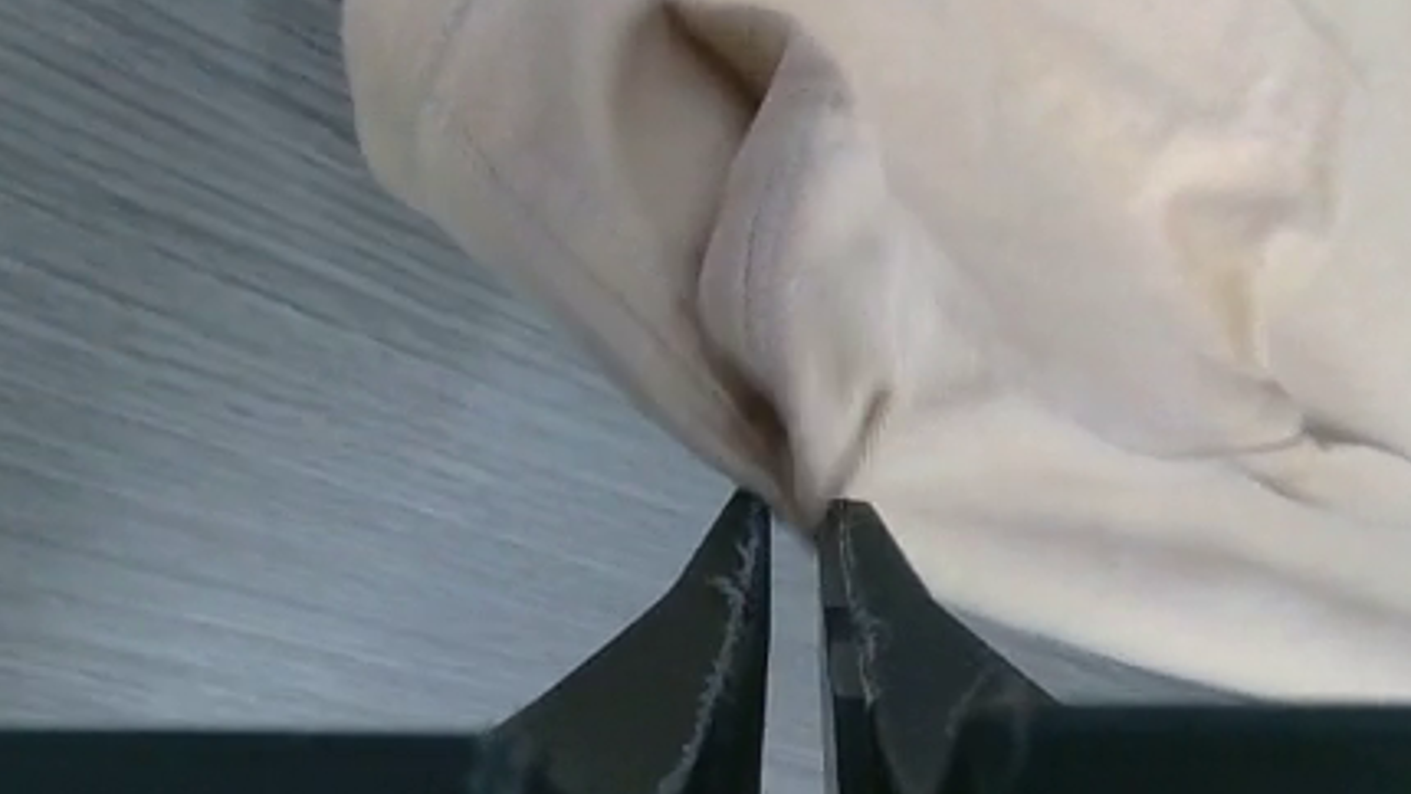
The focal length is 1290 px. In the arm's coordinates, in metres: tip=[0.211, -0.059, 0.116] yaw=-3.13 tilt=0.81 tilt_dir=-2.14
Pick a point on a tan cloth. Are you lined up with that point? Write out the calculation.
Tan cloth: pixel (1173, 80)
Where the gripper would land if it went straight down: (519, 344)
Gap right in the image ≈ 0.155 m
Gap up in the image ≈ 0.047 m
Image right, in the arm's axes = (cos(yaw), sin(yaw)) = (cos(-3.13), sin(-3.13)) = (-1.000, -0.012)
Image up, in the arm's axes = (-sin(yaw), cos(yaw)) = (0.012, -1.000)
Move = gap right × image right + gap up × image up = 0.155 × (-1.000, -0.012) + 0.047 × (0.012, -1.000) = (-0.154, -0.049) m
New position = tip + move = (0.211, -0.059) + (-0.154, -0.049) = (0.057, -0.108) m
Distance to move = √((-0.154)² + (-0.049)²) = 0.162 m
Lined up (within 0.02 m)? 0.162 ≥ 0.02, so no
